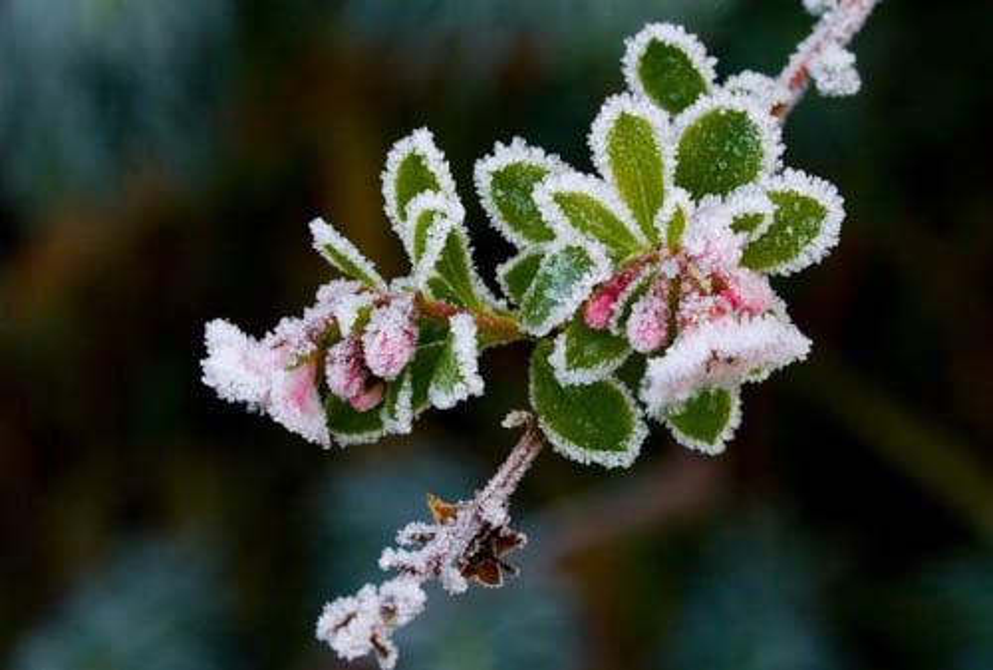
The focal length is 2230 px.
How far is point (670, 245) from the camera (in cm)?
19.2
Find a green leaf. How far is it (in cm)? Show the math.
Position in the image: (636, 166)
Endpoints: (618, 98), (654, 241)
Apparent span = √((654 − 618)² + (241 − 98)²) = 147 px
Real span ≈ 1.3 cm
Distance from the camera = focal length × real span / apparent span = 2230 × 1.3 / 147 = 19.7 cm
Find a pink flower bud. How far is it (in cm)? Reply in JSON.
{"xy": [390, 338], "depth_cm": 19.2}
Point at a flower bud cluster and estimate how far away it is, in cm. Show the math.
Position in the image: (316, 352)
Endpoints: (207, 384), (416, 327)
Apparent span = √((416 − 207)² + (384 − 327)²) = 217 px
Real span ≈ 1.9 cm
Distance from the camera = focal length × real span / apparent span = 2230 × 1.9 / 217 = 19.5 cm
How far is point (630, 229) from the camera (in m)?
0.196
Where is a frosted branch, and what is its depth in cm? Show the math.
Position in the image: (435, 559)
Endpoints: (338, 653), (543, 442)
Apparent span = √((543 − 338)² + (653 − 442)²) = 294 px
Real span ≈ 2.6 cm
Distance from the camera = focal length × real span / apparent span = 2230 × 2.6 / 294 = 19.7 cm
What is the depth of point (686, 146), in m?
0.201
